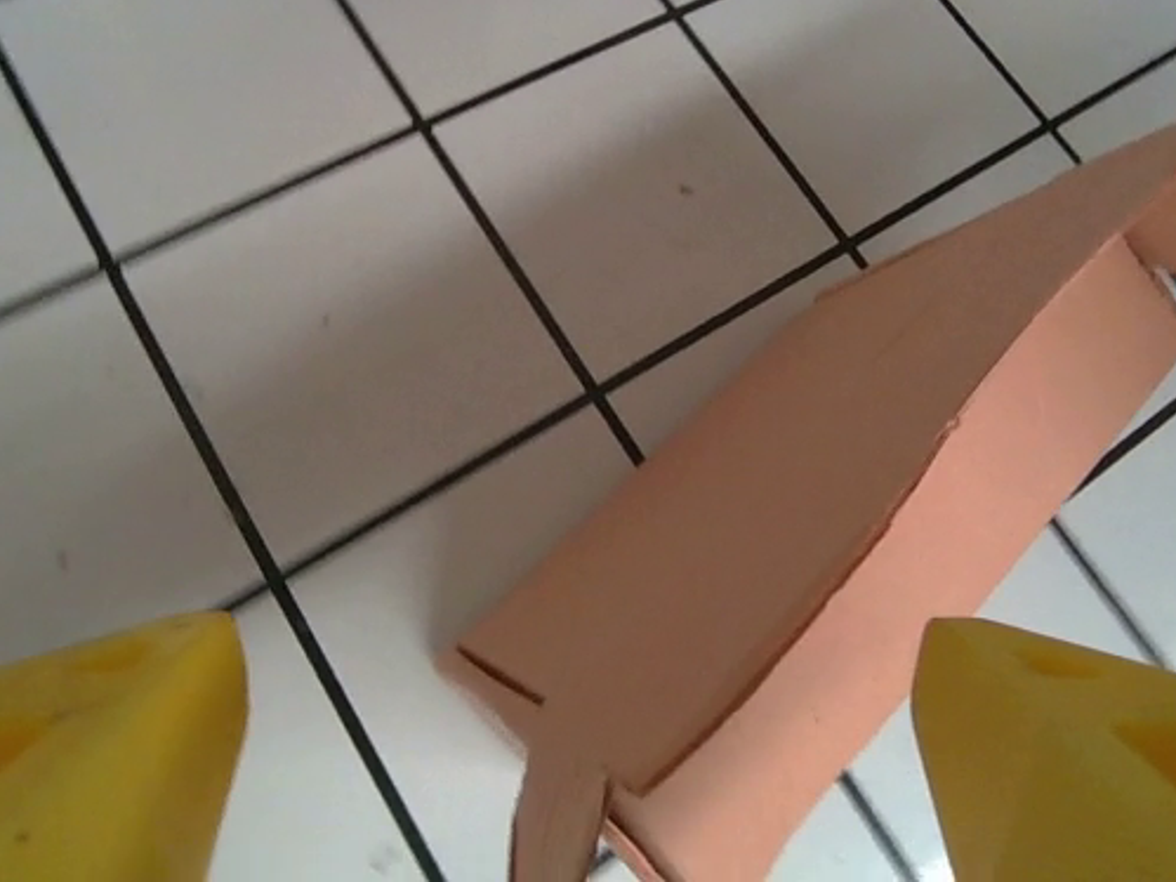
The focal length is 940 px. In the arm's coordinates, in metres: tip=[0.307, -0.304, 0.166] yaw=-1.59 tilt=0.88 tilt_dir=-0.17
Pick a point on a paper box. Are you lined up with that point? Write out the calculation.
Paper box: at (854, 482)
Where the gripper would land, going straight down: (466, 695)
Gap right in the image: about 0.048 m
Gap up in the image: about 0.029 m
Image right, in the arm's axes = (cos(yaw), sin(yaw)) = (cos(-1.59), sin(-1.59)) = (-0.019, -1.000)
Image up, in the arm's axes = (-sin(yaw), cos(yaw)) = (1.000, -0.019)
Move = gap right * image right + gap up * image up = 0.048 * (-0.019, -1.000) + 0.029 * (1.000, -0.019) = (0.028, -0.049) m
New position = tip + move = (0.307, -0.304) + (0.028, -0.049) = (0.335, -0.353) m
Distance to move = sqrt(0.028^2 + (-0.049)^2) = 0.056 m
Lined up (within 0.02 m)? 0.056 >= 0.02, so no
